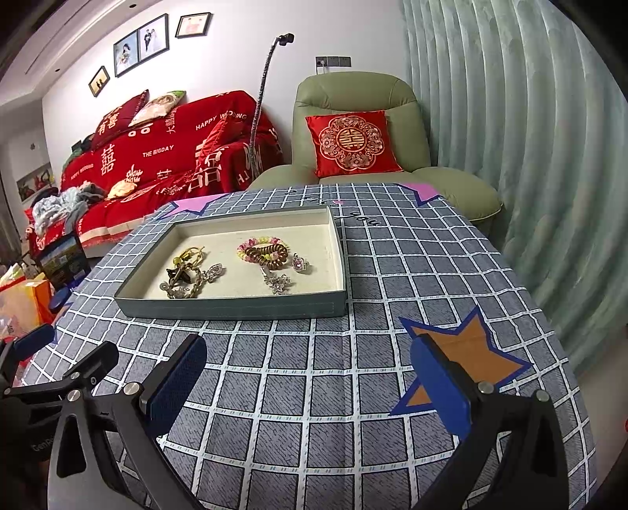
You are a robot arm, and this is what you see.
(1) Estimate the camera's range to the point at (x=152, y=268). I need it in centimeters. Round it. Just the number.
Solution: 33
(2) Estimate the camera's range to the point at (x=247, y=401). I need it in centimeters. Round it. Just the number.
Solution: 17
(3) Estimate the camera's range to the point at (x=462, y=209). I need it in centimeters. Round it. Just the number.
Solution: 69
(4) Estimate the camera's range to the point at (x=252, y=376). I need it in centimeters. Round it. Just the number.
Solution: 19
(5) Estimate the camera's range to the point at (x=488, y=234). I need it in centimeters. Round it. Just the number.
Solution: 73
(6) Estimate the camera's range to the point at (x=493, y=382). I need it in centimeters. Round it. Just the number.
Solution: 15
